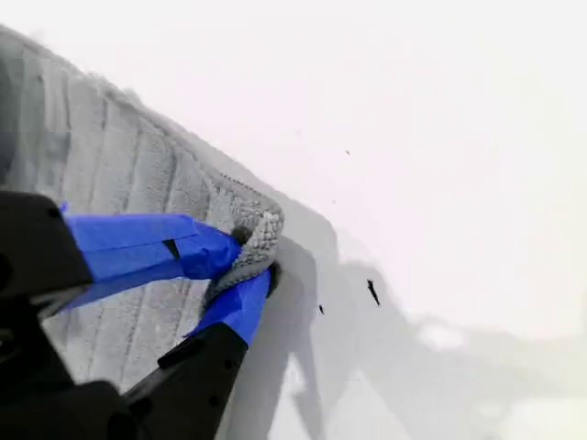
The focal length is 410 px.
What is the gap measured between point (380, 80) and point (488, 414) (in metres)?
0.117

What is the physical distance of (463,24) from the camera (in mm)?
133

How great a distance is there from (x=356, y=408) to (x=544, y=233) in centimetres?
9.0

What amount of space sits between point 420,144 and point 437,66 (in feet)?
0.084

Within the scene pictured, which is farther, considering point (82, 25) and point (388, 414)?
point (82, 25)

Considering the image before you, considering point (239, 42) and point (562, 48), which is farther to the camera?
point (239, 42)

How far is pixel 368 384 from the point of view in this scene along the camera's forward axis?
153 millimetres

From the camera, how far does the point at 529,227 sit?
12.6 centimetres

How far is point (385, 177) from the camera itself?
146 millimetres

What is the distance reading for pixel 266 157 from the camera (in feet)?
0.551

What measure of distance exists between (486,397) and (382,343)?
0.036m

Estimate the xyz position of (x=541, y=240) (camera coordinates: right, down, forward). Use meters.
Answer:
(0.073, 0.006, 0.125)

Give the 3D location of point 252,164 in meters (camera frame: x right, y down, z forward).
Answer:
(-0.018, -0.023, 0.171)

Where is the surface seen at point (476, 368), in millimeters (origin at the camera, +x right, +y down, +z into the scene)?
(58, 48, 135)

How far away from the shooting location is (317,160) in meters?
0.158

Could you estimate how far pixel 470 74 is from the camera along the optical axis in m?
0.132

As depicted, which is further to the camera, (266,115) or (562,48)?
(266,115)

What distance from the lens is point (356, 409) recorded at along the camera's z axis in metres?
0.156

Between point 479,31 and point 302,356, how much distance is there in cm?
13.2

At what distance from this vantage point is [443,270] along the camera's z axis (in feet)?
0.454

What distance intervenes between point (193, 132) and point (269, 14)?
0.192ft
